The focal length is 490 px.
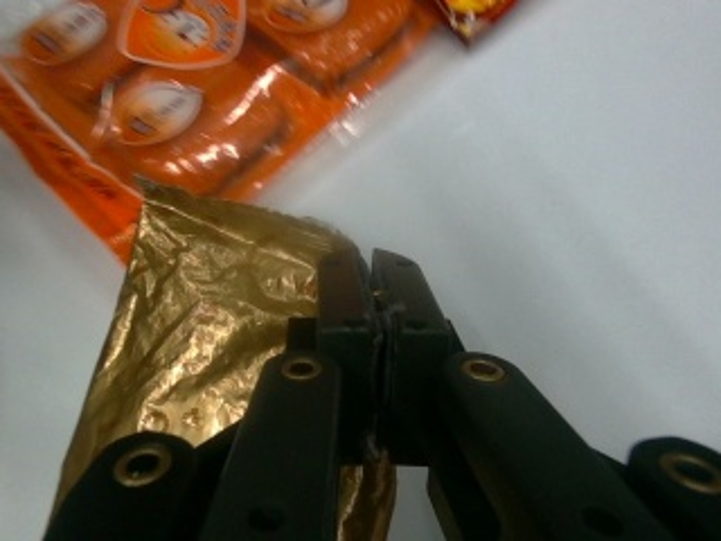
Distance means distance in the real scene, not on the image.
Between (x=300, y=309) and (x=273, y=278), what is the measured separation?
10 millimetres

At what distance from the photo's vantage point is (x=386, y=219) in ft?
0.627

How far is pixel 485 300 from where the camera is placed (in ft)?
0.587

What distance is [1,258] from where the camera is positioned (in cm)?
18.4

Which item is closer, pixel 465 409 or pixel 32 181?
pixel 465 409

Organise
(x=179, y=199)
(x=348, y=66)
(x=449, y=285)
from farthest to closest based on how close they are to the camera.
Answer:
(x=348, y=66)
(x=449, y=285)
(x=179, y=199)

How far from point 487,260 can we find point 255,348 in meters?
0.113

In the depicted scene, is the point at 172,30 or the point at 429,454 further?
the point at 172,30

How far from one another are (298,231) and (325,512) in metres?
0.078

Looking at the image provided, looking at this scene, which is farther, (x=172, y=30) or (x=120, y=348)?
(x=172, y=30)

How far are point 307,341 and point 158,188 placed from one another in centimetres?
6.2

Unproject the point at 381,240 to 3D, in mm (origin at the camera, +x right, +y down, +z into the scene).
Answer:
(8, -12, 188)

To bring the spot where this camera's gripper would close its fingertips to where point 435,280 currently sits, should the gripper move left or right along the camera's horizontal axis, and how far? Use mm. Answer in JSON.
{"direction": "right", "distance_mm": 29}

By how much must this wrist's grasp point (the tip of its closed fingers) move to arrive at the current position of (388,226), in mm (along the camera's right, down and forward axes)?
(12, -23, 77)

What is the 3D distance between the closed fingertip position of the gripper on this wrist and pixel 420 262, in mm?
76

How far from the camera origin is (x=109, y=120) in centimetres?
18.4

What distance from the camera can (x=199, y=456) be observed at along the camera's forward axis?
0.059m

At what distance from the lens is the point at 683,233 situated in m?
0.189

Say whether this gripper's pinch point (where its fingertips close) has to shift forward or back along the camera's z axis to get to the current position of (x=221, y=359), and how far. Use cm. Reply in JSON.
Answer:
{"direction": "back", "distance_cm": 1.8}

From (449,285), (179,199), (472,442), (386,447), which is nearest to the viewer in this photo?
(472,442)

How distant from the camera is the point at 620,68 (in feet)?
0.715

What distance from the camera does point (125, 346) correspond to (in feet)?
0.320

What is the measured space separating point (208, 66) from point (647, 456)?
19.5 centimetres

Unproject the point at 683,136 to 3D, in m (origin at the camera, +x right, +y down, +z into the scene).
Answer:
(0.127, -0.053, 0.205)

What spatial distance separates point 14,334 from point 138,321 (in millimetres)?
111

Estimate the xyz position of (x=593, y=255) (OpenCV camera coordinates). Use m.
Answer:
(0.084, -0.005, 0.186)

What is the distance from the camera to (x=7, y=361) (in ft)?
0.553
